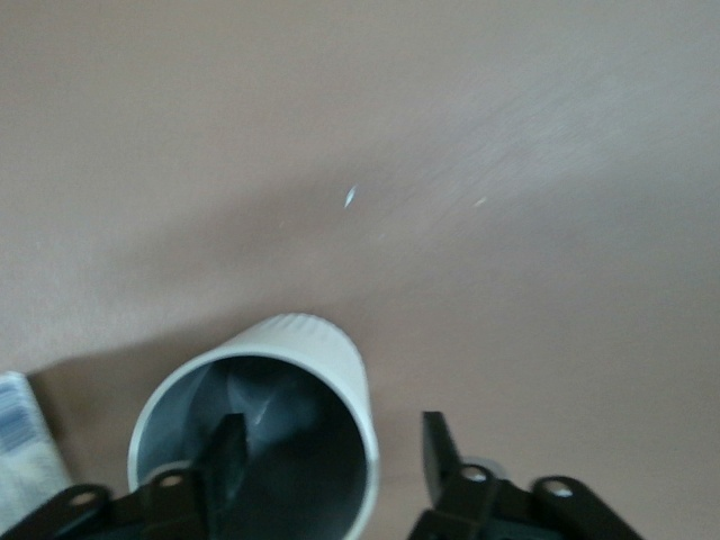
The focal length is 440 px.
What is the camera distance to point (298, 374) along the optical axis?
8.53 inches

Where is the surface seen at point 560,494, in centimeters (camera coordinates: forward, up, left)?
(10.0, -5.2, -4.6)

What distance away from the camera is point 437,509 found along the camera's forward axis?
0.094 m

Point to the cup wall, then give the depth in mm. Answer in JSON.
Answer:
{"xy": [332, 354], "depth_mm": 163}

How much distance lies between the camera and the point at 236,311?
0.729 feet

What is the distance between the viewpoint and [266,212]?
22.0cm

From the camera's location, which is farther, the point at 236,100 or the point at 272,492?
the point at 236,100

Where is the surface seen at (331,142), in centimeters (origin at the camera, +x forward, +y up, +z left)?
(21.9, 6.5, 1.6)

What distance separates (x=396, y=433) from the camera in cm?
22.4

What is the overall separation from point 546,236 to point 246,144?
159 millimetres

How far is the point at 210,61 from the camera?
21.7 centimetres

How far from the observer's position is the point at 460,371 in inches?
8.78

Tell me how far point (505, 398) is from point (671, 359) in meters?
0.088

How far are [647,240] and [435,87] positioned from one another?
13.3cm

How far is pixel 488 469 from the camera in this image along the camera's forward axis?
113 mm

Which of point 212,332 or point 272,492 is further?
point 212,332

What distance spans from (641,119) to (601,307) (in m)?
0.097

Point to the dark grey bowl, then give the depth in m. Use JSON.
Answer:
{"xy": [302, 439], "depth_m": 0.212}
